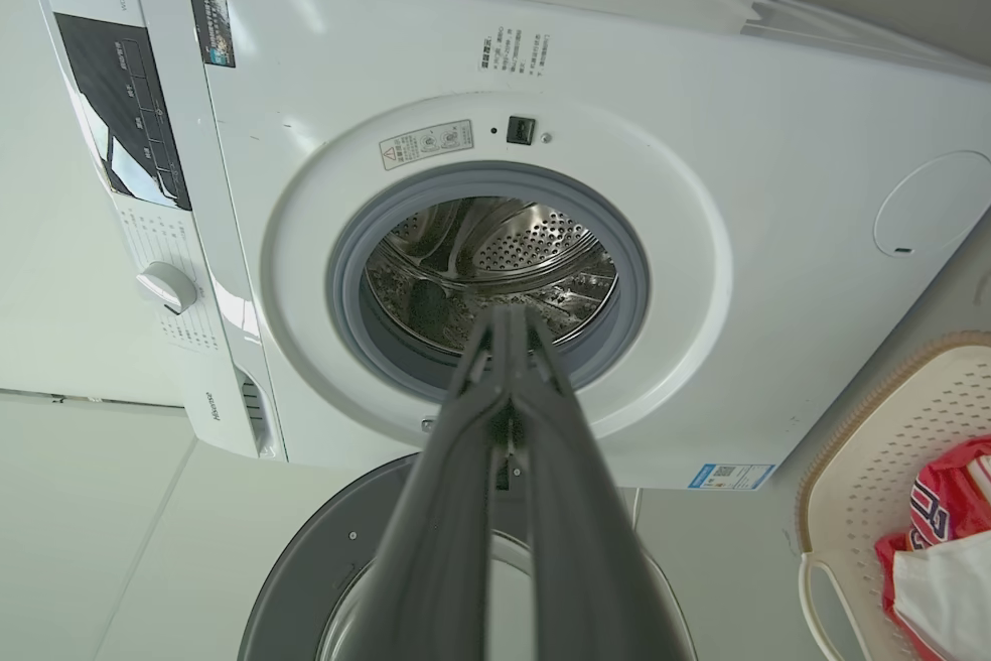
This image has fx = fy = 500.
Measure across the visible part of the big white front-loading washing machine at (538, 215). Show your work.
Physical span ≈ 80.3 cm
Opposite edges: (107, 186), (959, 244)
Span in pixels = sqrt((959 - 107)^2 + (244 - 186)^2) = 854 px
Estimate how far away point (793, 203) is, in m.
0.438
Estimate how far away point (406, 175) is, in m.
0.435
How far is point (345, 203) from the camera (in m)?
0.448
